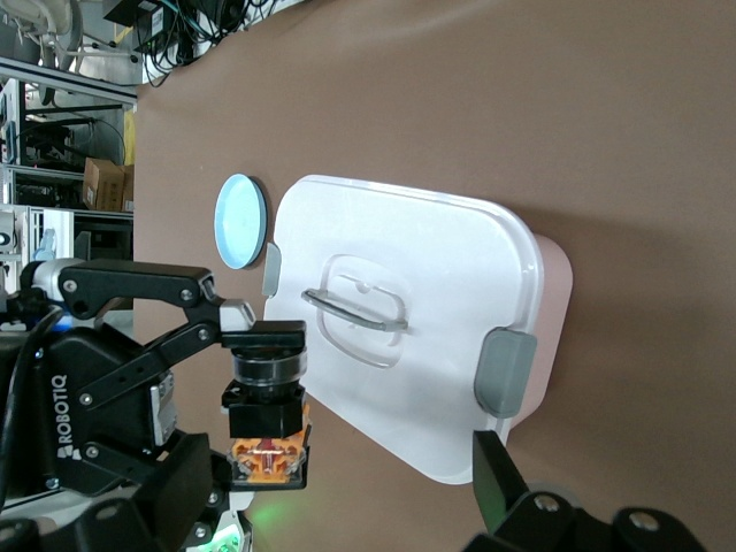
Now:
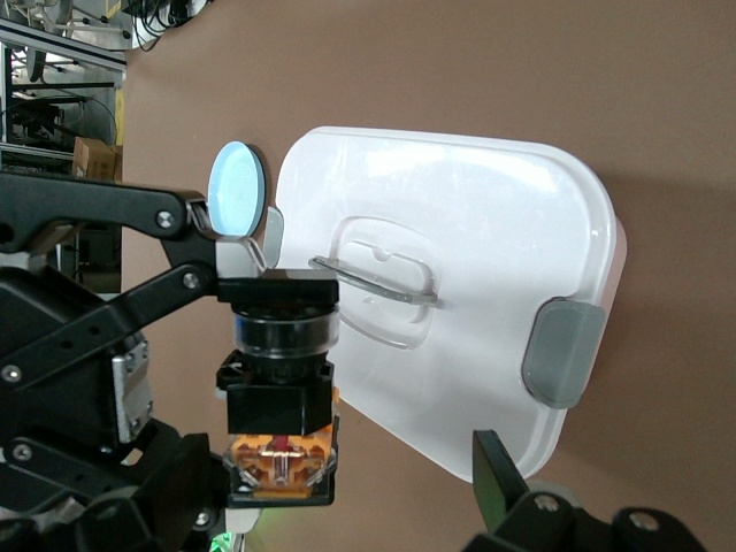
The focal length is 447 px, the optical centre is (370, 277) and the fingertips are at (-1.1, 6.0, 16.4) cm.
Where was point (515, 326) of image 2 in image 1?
[468, 350]
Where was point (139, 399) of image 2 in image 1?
[168, 415]
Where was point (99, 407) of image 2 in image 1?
[141, 421]
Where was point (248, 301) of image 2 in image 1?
[242, 347]
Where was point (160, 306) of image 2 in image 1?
[183, 352]
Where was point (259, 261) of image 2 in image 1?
[249, 317]
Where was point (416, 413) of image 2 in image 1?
[395, 422]
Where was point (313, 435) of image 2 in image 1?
[289, 438]
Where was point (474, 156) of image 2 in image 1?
[433, 209]
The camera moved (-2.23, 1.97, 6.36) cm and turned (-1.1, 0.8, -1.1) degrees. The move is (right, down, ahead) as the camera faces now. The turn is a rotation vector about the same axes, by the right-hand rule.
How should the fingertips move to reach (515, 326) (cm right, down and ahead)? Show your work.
Same point in image 1: (468, 350)
Lens distortion: small
Without the rotation = (468, 350) rotated by (1.1, -0.8, 1.1) degrees = (460, 343)
Parallax in x = 460 - 515 = -55 px
Pixels from centre = 460 - 370 = 90 px
Depth = (focal length * move right - pixels from centre * move ahead) / parallax = (447 * (-2.23) - 90 * 6.36) / (-55) = (-996.81 - 572.4) / (-55) = -1569.21 / (-55) = 28.5 cm
Right of the camera = (x - centre x) * depth / focal length = (515 - 370) * 28.5 / 447 = 9.2 cm
Down from the camera = (y - centre y) * depth / focal length = (326 - 277) * 28.5 / 447 = 3.1 cm
Offset = (right, down, depth) - fingertips = (9.2, 3.1, 28.5) - (-1.1, 6.0, 16.4) = (10.3, -2.9, 12.1) cm
Is that point where the fingertips would close? no
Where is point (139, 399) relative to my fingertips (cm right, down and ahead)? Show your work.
Same point in image 1: (168, 415)
Lens distortion: small
Without the rotation = (168, 415) rotated by (1.1, -0.8, 1.1) degrees = (159, 403)
Parallax in x = 159 - 139 = 20 px
Pixels from centre = 159 - 370 = -211 px
Depth = (focal length * move right - pixels from centre * move ahead) / parallax = (447 * (-2.23) - (-211) * 6.36) / 20 = (-996.81 - (-1341.96)) / 20 = 345.15 / 20 = 17.3 cm
Right of the camera = (x - centre x) * depth / focal length = (139 - 370) * 17.3 / 447 = -8.9 cm
Down from the camera = (y - centre y) * depth / focal length = (399 - 277) * 17.3 / 447 = 4.7 cm
Offset = (right, down, depth) - fingertips = (-8.9, 4.7, 17.3) - (-1.1, 6.0, 16.4) = (-7.8, -1.3, 0.9) cm
Is that point where the fingertips would close? no
